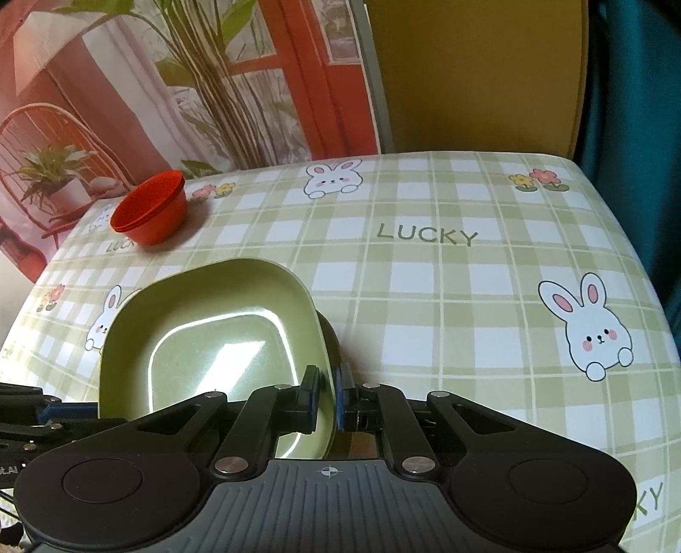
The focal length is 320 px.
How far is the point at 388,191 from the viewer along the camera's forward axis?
33.9 cm

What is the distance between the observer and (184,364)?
182mm

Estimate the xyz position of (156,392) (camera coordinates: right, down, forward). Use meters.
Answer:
(-0.109, 0.060, 0.177)

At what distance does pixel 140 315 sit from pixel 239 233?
0.19 m

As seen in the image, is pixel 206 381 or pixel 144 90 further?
pixel 144 90

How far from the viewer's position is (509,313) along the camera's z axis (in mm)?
219

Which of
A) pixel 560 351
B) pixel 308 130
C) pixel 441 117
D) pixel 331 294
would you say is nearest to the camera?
pixel 560 351

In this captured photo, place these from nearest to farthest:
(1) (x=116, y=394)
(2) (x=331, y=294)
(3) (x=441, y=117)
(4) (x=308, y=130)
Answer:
(1) (x=116, y=394), (2) (x=331, y=294), (3) (x=441, y=117), (4) (x=308, y=130)

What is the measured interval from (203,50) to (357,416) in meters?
0.48

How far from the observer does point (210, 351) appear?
0.598ft

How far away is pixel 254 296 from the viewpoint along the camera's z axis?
18.8 cm

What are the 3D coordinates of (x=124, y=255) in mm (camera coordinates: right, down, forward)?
(-292, -62, 393)

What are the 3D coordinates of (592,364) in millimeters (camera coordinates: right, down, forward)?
(200, 50, 174)

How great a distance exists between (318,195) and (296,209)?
0.03 m

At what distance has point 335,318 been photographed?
25.4cm

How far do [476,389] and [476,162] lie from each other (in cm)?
29.3

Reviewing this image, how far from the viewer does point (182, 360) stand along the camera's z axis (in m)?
0.18

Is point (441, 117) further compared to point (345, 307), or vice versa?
point (441, 117)

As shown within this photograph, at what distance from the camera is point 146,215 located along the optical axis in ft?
1.06

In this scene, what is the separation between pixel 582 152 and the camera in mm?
326

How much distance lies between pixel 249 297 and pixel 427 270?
0.502 feet

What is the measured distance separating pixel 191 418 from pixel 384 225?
0.27m
